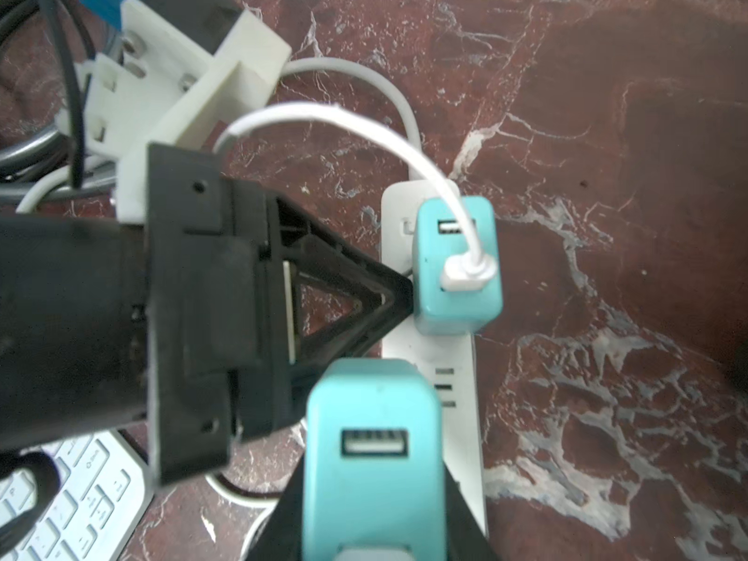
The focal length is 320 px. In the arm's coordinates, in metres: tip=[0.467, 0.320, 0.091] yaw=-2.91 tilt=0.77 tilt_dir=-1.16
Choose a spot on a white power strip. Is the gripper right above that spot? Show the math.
White power strip: pixel (442, 357)
Where the gripper would land: (369, 455)
Offset right in the image ~ 0.025 m
Offset up in the image ~ 0.029 m
Image right, in the arm's axes = (cos(yaw), sin(yaw)) = (cos(-2.91), sin(-2.91)) = (-0.973, -0.230)
Image up, in the arm's axes = (-sin(yaw), cos(yaw)) = (0.230, -0.973)
Move = offset right * image right + offset up * image up = 0.025 * (-0.973, -0.230) + 0.029 * (0.230, -0.973) = (-0.018, -0.034) m
Target = tip + move = (0.467, 0.320) + (-0.018, -0.034) = (0.449, 0.286) m
Length of the move = sqrt((-0.018)**2 + (-0.034)**2) = 0.038 m
Lined up (within 0.02 m)? 0.038 >= 0.02, so no
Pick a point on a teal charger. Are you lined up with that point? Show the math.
Teal charger: pixel (446, 312)
Where the gripper would land: (369, 455)
Offset right in the image ~ 0.025 m
Offset up in the image ~ 0.040 m
Image right, in the arm's axes = (cos(yaw), sin(yaw)) = (cos(-2.91), sin(-2.91)) = (-0.973, -0.230)
Image up, in the arm's axes = (-sin(yaw), cos(yaw)) = (0.230, -0.973)
Move = offset right * image right + offset up * image up = 0.025 * (-0.973, -0.230) + 0.040 * (0.230, -0.973) = (-0.015, -0.045) m
Target = tip + move = (0.467, 0.320) + (-0.015, -0.045) = (0.452, 0.275) m
Length of the move = sqrt((-0.015)**2 + (-0.045)**2) = 0.047 m
Lined up (within 0.02 m)? 0.047 >= 0.02, so no
